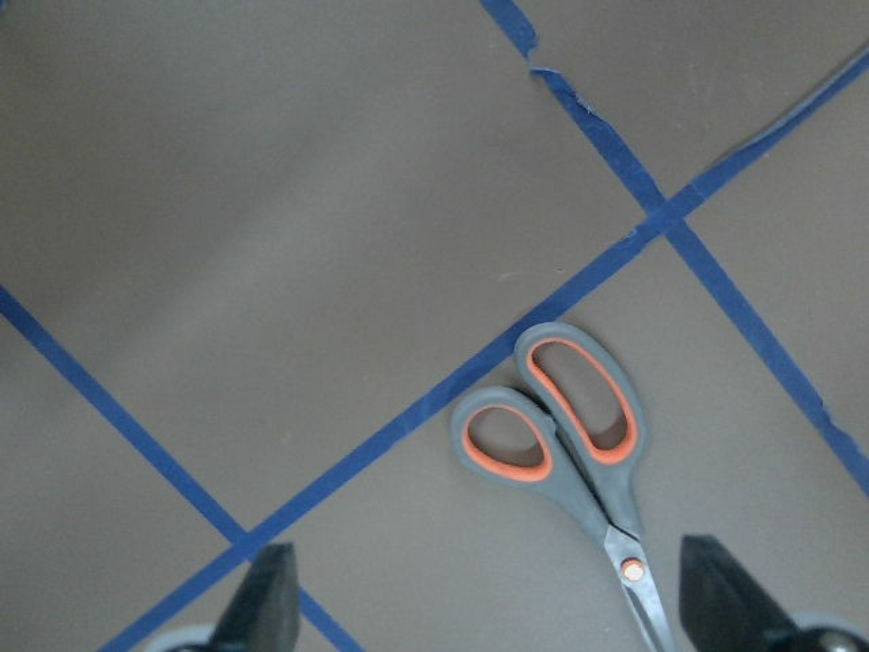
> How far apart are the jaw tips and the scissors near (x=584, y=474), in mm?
Approximately 131 mm.
